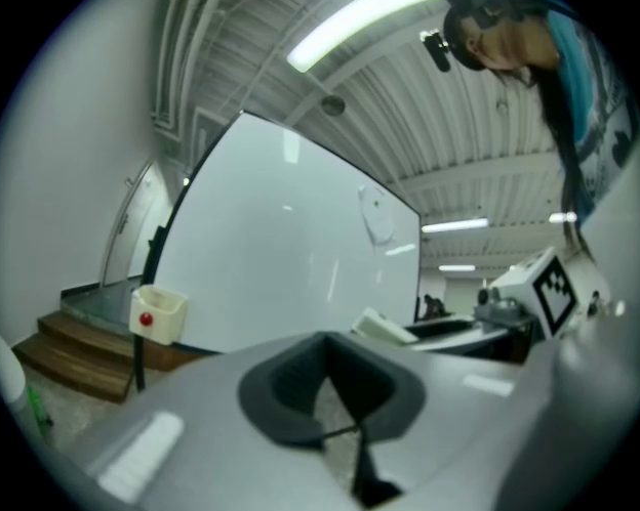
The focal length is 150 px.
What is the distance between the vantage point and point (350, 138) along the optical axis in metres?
1.654

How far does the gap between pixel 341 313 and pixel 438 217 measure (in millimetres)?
3172

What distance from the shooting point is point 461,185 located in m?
1.728

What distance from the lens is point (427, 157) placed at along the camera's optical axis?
5.096ft

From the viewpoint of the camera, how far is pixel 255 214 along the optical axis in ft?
1.574

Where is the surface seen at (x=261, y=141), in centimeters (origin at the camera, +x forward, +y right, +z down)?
(51.3, -23.6, -45.0)

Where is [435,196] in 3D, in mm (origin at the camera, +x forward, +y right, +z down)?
(2144, 1937, -1012)

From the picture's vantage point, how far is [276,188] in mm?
522

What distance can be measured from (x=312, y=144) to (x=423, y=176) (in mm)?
2043

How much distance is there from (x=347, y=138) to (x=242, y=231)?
6.368 feet

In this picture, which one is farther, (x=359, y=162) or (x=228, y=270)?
(x=359, y=162)

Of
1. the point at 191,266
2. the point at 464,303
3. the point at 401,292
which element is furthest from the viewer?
the point at 464,303

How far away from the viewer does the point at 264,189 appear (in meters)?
0.502

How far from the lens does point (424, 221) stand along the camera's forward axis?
2.786 meters

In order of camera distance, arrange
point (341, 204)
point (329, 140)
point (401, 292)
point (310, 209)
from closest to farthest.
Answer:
point (310, 209), point (341, 204), point (401, 292), point (329, 140)

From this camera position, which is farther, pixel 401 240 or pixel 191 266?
pixel 401 240

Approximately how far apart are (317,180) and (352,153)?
175.2 centimetres

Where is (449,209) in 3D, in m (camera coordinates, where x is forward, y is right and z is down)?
(2.305, 2.411, -0.870)

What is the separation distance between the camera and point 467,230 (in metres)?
2.646

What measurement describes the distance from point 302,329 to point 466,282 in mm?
5769

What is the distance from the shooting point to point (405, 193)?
208.5 centimetres

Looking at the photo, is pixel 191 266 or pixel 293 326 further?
pixel 293 326

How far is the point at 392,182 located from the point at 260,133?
2.338m
